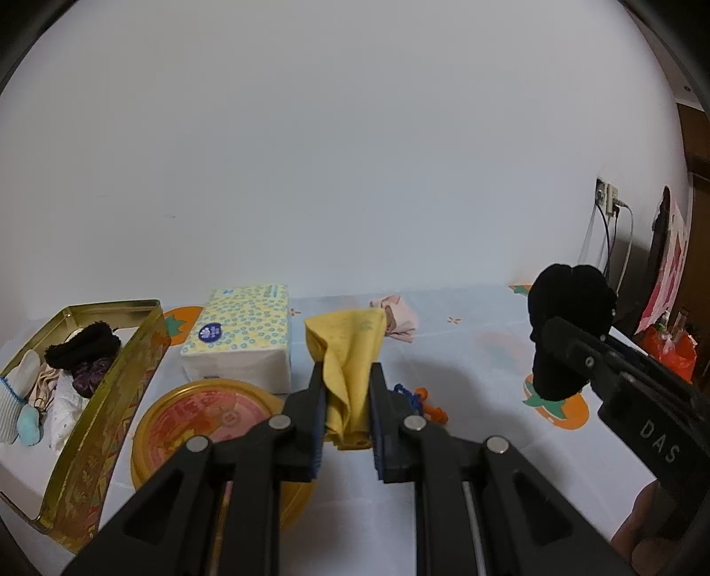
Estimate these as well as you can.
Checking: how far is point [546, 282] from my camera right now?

12.7 cm

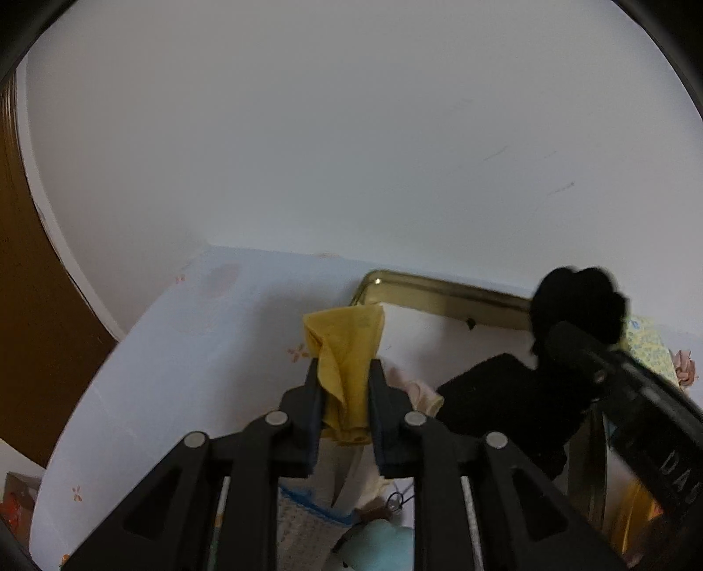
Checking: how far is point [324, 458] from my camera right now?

11.9 cm

